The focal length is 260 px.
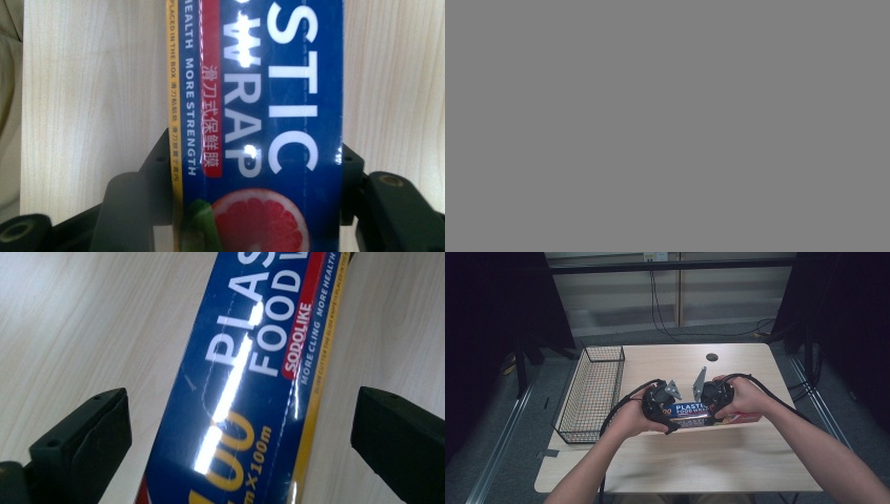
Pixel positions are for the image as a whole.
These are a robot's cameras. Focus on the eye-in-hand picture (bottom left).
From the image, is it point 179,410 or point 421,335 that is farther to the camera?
point 421,335

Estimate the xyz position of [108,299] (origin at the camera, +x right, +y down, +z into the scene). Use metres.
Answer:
(-0.114, -0.079, 0.259)

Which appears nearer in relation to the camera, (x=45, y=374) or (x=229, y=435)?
(x=229, y=435)

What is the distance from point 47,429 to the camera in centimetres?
23.1

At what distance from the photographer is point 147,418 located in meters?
0.227

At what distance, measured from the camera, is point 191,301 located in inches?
9.91

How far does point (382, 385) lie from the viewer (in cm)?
22.0

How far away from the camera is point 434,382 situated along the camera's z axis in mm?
217

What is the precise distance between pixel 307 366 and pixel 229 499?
0.048m

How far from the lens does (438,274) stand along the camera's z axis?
0.786ft

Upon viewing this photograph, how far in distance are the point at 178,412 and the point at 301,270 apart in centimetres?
6.6

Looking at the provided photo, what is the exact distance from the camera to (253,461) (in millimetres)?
79

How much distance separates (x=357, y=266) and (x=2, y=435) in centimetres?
36.5

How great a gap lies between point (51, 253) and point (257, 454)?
12.60 inches

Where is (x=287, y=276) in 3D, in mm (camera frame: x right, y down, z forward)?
(23, -36, 94)

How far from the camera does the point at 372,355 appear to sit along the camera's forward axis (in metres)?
0.226

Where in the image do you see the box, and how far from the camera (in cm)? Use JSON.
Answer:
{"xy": [243, 389], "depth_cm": 8.5}

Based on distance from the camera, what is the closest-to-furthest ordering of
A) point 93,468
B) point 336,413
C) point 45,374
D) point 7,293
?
point 93,468
point 336,413
point 45,374
point 7,293
